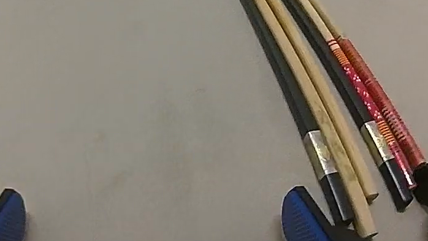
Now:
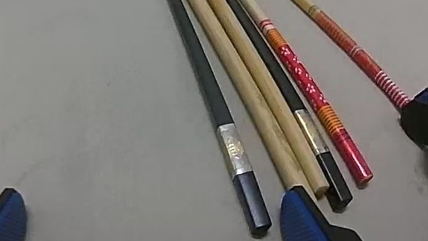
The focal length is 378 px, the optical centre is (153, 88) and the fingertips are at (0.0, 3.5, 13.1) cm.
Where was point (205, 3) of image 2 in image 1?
[274, 20]
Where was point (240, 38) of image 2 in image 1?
[306, 56]
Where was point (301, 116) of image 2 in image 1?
[371, 128]
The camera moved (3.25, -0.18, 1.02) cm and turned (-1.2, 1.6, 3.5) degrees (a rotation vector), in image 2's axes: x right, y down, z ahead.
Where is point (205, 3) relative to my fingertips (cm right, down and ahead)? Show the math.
Same point in image 1: (274, 20)
Lens distortion: too large to triangulate
Depth ≈ 18.2 cm
Right of the camera = (x - centre x) × depth / focal length = (205 - 153) × 18.2 / 378 = 2.5 cm
Down from the camera = (y - centre y) × depth / focal length = (3 - 88) × 18.2 / 378 = -4.1 cm
From the fingertips = (right, down, depth) - fingertips = (2.5, -4.1, 18.2) - (0.0, 3.5, 13.1) = (2.5, -7.6, 5.1) cm
Between the fingers? no
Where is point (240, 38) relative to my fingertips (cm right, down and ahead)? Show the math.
Same point in image 1: (306, 56)
Lens distortion: too large to triangulate
Depth ≈ 16.6 cm
Right of the camera ≈ 4.0 cm
Down from the camera ≈ -2.3 cm
From the fingertips = (right, down, depth) - fingertips = (4.0, -2.3, 16.6) - (0.0, 3.5, 13.1) = (4.0, -5.8, 3.5) cm
Between the fingers? no
